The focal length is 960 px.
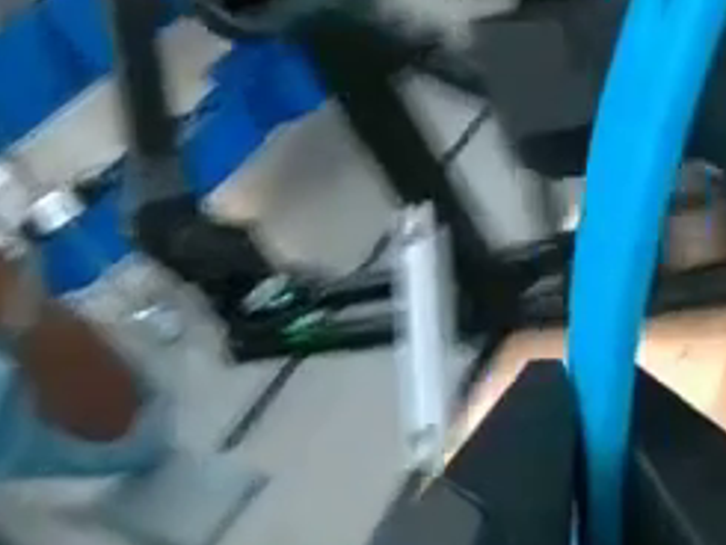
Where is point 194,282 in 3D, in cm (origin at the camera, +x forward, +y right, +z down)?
(74.7, -12.5, 0.7)

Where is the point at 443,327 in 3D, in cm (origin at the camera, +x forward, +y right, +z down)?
(56.7, 4.9, 3.2)

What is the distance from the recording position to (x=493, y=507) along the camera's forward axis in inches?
2.72

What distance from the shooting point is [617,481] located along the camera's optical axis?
81 millimetres

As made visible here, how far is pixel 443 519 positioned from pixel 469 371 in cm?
53.2

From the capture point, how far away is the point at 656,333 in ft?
1.712

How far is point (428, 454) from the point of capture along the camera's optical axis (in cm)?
55.4

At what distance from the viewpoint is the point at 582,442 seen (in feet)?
0.278

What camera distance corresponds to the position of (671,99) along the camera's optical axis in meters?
0.076

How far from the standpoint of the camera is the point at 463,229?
57.6 cm

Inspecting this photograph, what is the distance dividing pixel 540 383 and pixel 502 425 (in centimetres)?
1.2

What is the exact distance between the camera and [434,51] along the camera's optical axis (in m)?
0.499

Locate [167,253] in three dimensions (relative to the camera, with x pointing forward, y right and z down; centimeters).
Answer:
(73.1, -14.2, -1.5)

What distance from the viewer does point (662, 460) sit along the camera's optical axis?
0.250ft
